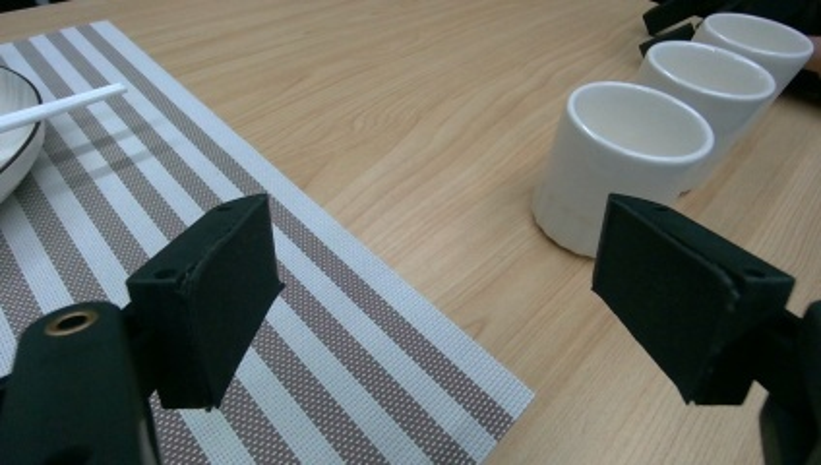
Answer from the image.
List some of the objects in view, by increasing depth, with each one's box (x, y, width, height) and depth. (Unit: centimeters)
- striped placemat: [0, 21, 532, 444], 17.5 cm
- white bowl: [0, 66, 45, 136], 20.3 cm
- white ceramic cup: [532, 81, 181, 177], 22.0 cm
- white spoon: [0, 83, 126, 49], 23.2 cm

